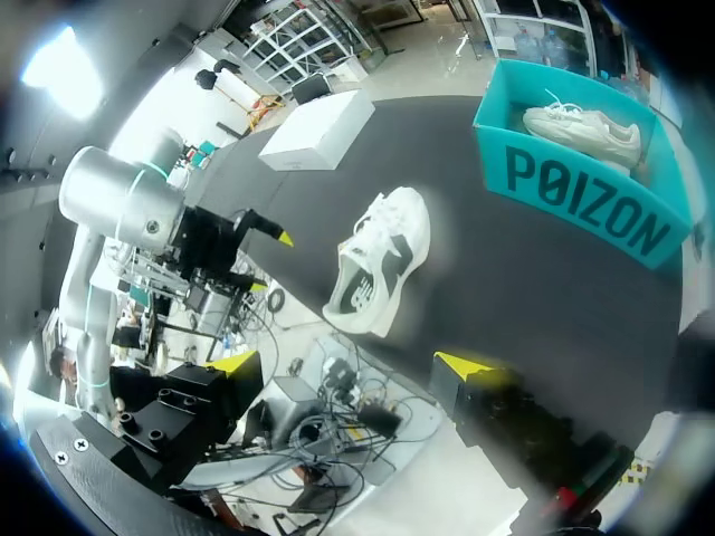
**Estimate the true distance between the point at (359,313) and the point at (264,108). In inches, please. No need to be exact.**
217 in

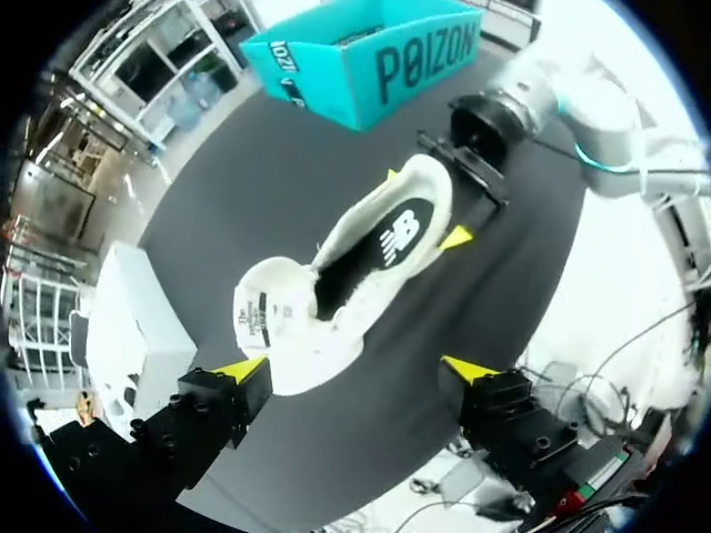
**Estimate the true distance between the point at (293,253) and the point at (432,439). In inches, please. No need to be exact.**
12 in

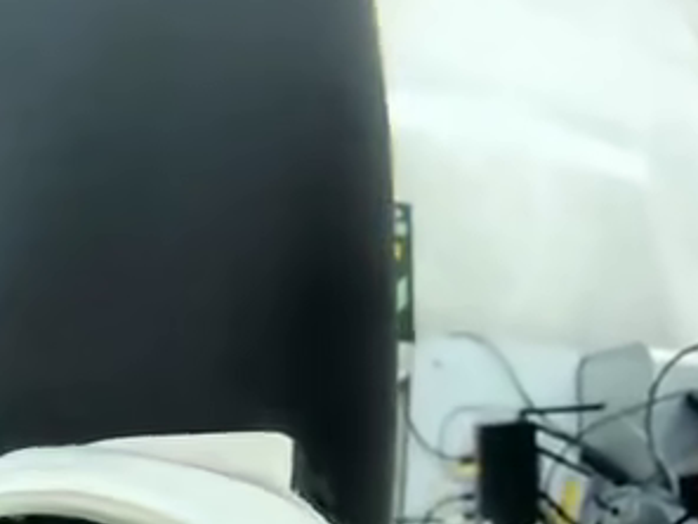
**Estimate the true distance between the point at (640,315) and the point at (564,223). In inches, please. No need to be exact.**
12 in

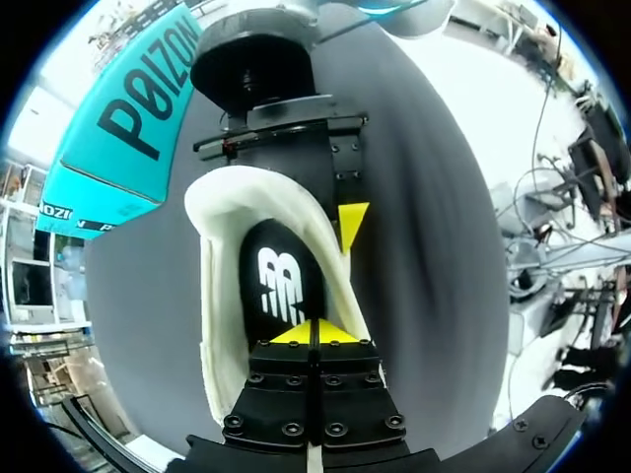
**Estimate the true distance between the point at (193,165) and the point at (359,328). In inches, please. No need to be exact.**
10 in

